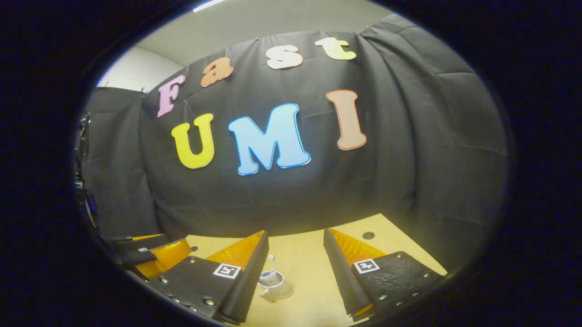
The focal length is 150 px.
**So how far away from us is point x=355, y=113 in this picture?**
Point x=355, y=113 sits about 652 mm away.

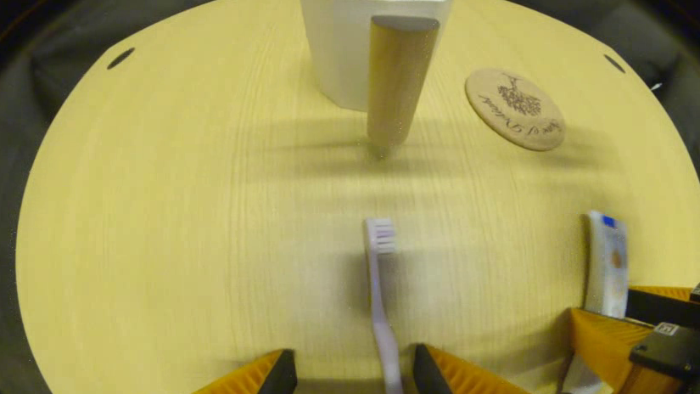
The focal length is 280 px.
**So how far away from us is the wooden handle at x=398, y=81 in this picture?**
The wooden handle at x=398, y=81 sits about 95 mm away.

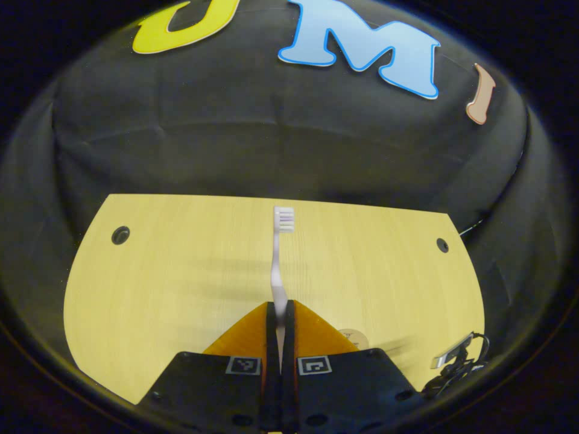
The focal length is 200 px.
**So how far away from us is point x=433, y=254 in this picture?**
Point x=433, y=254 sits about 451 mm away.

